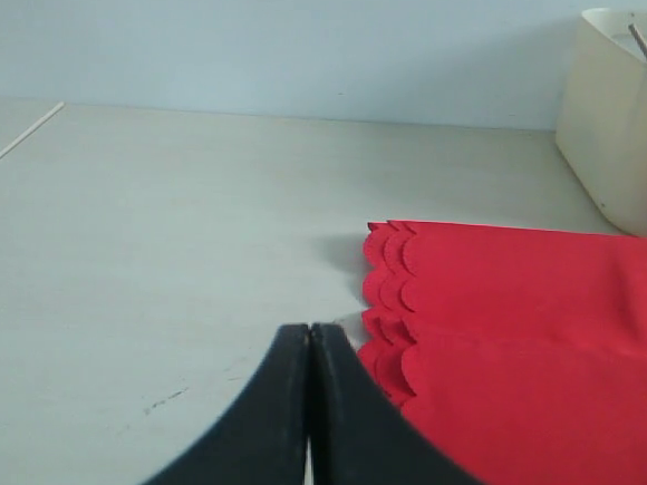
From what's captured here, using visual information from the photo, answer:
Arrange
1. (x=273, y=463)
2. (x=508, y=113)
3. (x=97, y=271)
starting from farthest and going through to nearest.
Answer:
(x=508, y=113), (x=97, y=271), (x=273, y=463)

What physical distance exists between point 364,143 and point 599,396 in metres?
0.371

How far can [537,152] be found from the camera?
61.7 centimetres

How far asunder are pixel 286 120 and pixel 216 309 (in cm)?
34.1

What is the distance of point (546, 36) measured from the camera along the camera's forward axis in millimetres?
597

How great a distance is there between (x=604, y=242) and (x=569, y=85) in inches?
8.90

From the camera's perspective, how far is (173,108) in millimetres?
673

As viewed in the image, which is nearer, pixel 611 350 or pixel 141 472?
pixel 141 472

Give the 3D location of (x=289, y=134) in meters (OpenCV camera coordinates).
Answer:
(-0.040, -0.126, 0.633)

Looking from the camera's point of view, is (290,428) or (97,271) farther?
(97,271)

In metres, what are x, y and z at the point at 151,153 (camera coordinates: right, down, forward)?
(-0.184, -0.095, 0.580)

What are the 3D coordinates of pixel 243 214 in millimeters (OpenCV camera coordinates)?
(-72, -25, 489)

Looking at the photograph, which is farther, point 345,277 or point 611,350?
point 345,277

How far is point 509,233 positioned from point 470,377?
0.153 m

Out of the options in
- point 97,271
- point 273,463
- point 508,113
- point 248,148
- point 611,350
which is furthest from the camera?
point 508,113

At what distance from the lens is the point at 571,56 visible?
609 mm

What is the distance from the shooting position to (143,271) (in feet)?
1.373

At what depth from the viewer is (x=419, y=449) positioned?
7.3 cm

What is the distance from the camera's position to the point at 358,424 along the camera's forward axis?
3.12 inches

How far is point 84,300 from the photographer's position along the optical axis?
1.277 feet

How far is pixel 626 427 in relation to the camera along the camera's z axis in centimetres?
31.5

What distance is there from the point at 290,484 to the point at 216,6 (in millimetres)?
616

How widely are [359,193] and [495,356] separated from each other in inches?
8.76
